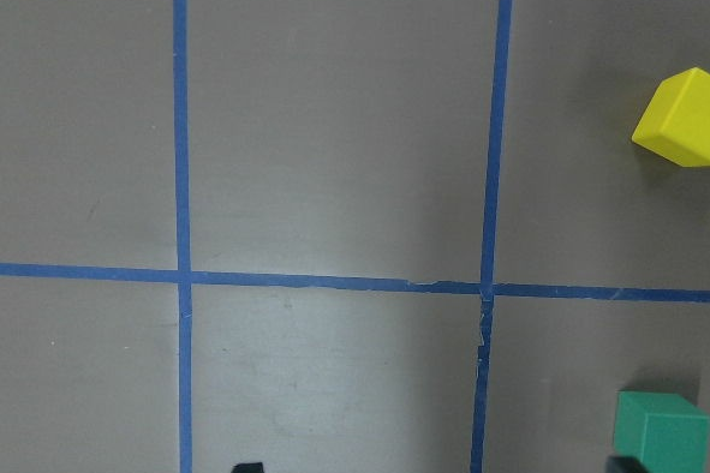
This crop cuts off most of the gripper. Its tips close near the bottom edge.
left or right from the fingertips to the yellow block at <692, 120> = right
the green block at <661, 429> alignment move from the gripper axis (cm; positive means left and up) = -19, -9
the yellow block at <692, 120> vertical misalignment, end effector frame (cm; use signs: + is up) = 14
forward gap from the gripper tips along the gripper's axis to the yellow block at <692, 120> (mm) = 238
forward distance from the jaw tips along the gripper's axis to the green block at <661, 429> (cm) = 24
